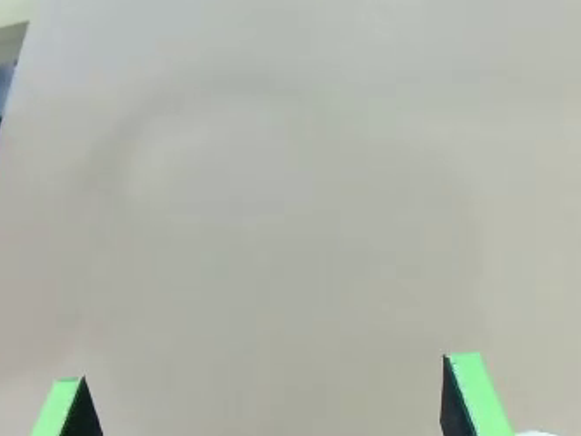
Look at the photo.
Input: What's the range from the camera to the surface at (23, 173)?
Output: 18.5 in
Input: Along the viewing direction, how far away is the surface at (496, 135)?
Output: 17.3 in
Input: From the camera, how far is the surface at (234, 316)?
Output: 15.9 in
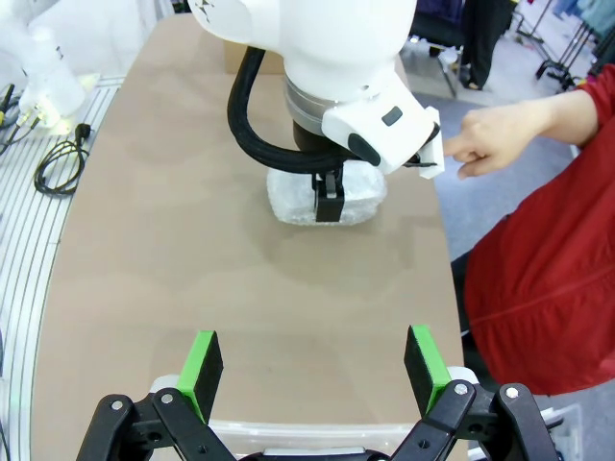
Input: What's the range from the camera to the wrapped clock located at (287, 206)?
Output: 16.8 in
Input: Along the viewing direction, how far away is the surface at (142, 347)?
Output: 15.7 in
Input: From the camera, how far is the surface at (28, 225)?
Output: 23.4 in
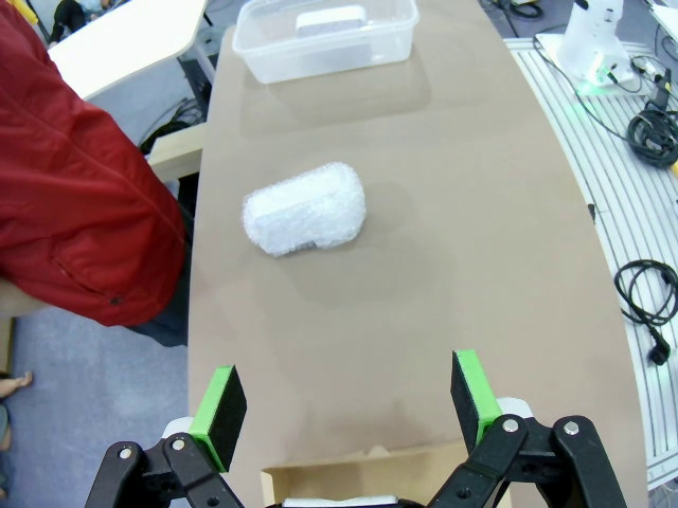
Input: What's the range from the camera to the surface at (154, 33)?
Output: 34.6 in
Input: Along the viewing direction, how far away is the surface at (618, 477)?
Output: 13.4 in
Input: From the camera, how far is the surface at (199, 59)?
Output: 43.4 in
